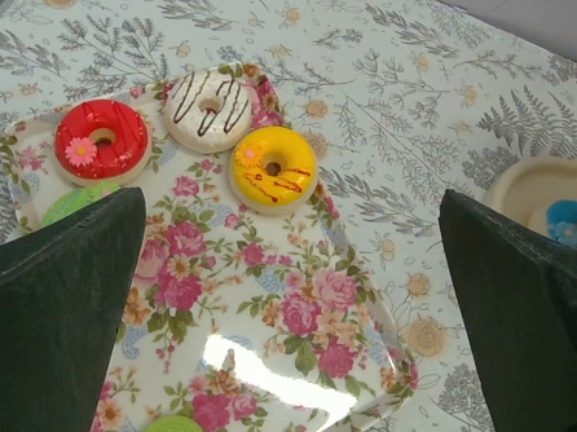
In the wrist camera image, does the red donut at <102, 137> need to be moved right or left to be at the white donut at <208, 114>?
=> right
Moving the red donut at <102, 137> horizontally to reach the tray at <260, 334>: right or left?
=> right
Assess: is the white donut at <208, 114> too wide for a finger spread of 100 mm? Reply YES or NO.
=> NO
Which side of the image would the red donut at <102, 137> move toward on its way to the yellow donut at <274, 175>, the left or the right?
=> right
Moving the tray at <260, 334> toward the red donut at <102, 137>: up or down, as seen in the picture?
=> up
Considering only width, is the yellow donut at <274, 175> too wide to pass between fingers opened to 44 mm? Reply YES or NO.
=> YES
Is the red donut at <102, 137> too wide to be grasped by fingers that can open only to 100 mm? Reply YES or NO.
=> NO
